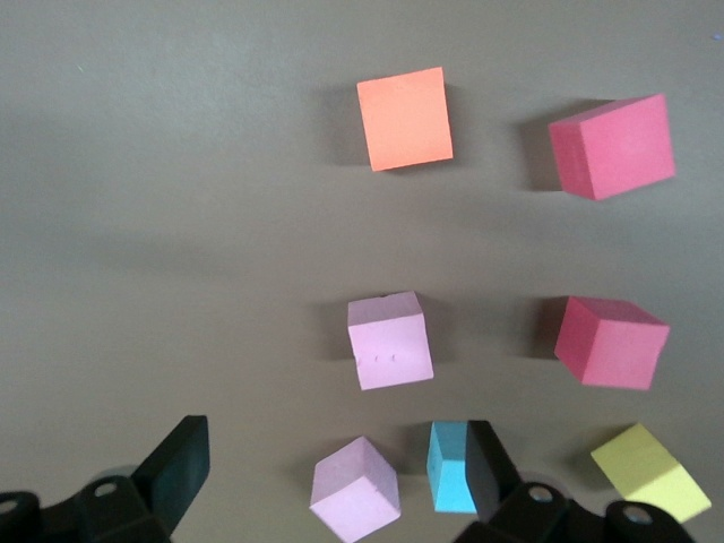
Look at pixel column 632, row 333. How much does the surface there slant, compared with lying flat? Approx. 2°
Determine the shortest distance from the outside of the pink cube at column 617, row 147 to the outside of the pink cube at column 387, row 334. Approx. 15.2 cm
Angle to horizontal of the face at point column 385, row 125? Approx. 2°
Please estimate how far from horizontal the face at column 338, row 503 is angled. Approx. 2°
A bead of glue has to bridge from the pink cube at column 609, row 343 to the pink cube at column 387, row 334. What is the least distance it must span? Approx. 12.4 cm
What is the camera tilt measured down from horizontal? Approx. 73°
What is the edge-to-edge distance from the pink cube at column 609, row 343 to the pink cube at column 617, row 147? Approx. 9.8 cm
